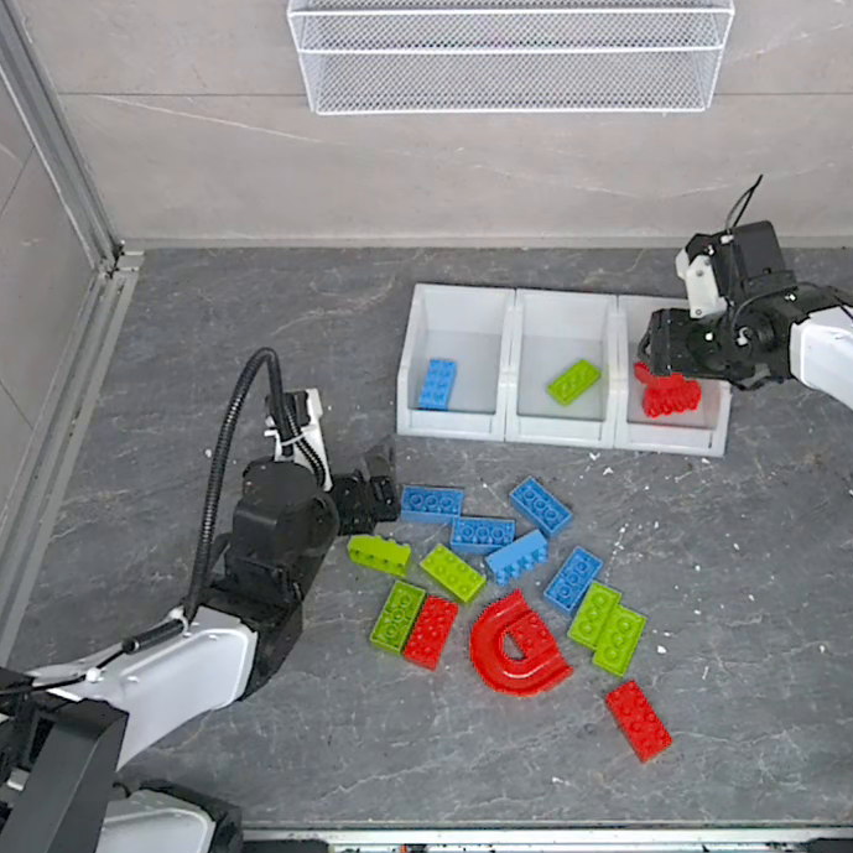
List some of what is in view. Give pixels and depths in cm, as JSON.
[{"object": "green lego brick", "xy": [571, 385], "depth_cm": 107.7}, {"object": "blue lego brick near bin", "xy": [437, 384], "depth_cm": 106.6}, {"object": "blue lego brick", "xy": [419, 504], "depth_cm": 96.1}, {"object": "green lego brick", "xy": [443, 565], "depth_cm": 92.1}, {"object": "green lego brick", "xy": [394, 618], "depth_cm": 88.7}, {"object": "white wire mesh basket", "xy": [367, 43], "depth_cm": 95.6}]
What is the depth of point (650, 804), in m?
0.798
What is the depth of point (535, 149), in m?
1.160
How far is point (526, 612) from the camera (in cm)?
90.1
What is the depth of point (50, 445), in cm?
107.8
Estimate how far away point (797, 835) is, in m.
0.785
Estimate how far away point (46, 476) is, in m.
1.044
